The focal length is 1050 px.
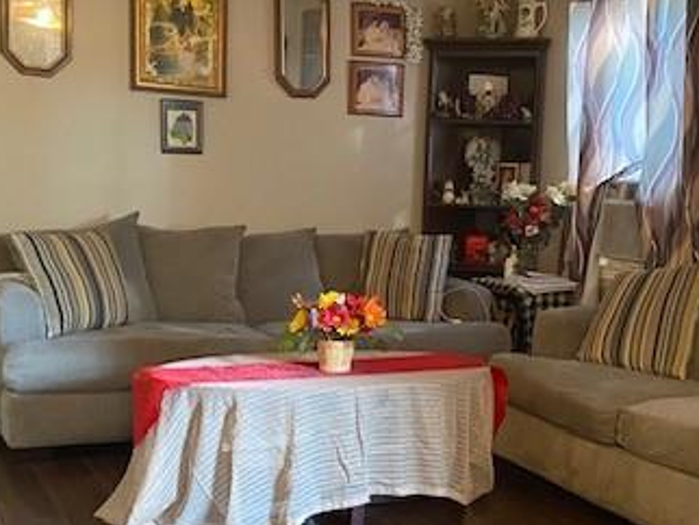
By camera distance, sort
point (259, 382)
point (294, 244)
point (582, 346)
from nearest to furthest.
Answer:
point (259, 382) < point (582, 346) < point (294, 244)

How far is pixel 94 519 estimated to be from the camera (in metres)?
3.57

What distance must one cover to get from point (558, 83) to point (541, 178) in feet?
1.73

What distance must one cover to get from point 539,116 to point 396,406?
2.82m

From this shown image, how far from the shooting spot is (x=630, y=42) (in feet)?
17.0

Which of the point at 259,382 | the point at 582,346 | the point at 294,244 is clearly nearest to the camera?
the point at 259,382

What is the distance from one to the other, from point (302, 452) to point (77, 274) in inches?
70.4

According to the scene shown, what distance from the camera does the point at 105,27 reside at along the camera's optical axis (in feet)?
17.5

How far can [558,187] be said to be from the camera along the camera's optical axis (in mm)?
5477

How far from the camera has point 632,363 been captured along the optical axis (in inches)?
162

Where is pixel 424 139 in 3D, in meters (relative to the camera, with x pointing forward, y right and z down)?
(6.10, 0.43, -0.70)

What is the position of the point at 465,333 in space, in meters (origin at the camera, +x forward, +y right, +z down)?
(4.96, 0.55, 0.34)

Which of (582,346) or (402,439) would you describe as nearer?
(402,439)

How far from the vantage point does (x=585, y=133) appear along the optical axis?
214 inches

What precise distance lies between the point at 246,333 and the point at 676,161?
2135 mm

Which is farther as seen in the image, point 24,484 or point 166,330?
point 166,330

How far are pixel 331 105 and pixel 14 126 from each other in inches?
65.8

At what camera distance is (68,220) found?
5318 millimetres

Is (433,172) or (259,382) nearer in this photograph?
(259,382)

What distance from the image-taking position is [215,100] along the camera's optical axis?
5.60 m

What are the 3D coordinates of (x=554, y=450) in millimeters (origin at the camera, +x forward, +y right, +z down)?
(3851, 767, 701)

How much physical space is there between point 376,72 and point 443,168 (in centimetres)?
67

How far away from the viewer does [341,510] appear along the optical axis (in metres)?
3.59
